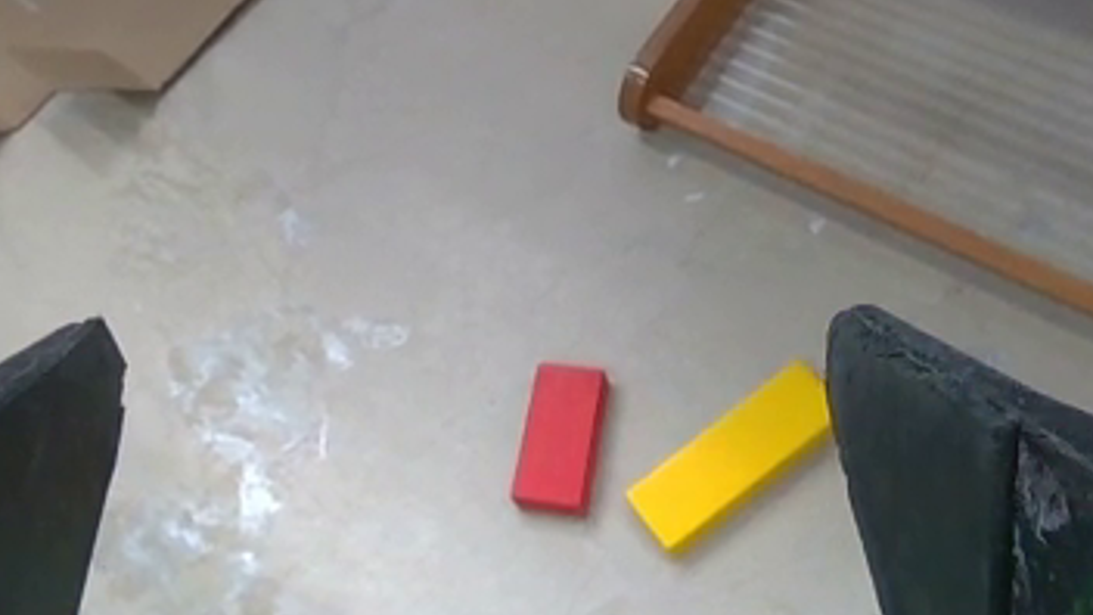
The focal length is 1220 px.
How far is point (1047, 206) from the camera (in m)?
0.497
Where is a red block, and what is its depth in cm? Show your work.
Location: (566, 399)
Endpoints: (548, 509), (576, 369)
Apparent span = sqrt((576 - 548)^2 + (509 - 369)^2) = 143 px
True span ≈ 5.7 cm
Distance = focal length * true span / apparent span = 1220 * 5.7 / 143 = 48.6 cm
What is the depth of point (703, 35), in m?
0.560
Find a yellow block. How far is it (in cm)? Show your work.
Location: (780, 420)
Endpoints: (714, 427), (759, 486)
Apparent span = sqrt((759 - 714)^2 + (486 - 427)^2) = 74 px
True span ≈ 2.7 cm
Distance = focal length * true span / apparent span = 1220 * 2.7 / 74 = 44.5 cm
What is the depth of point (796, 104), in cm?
55.1
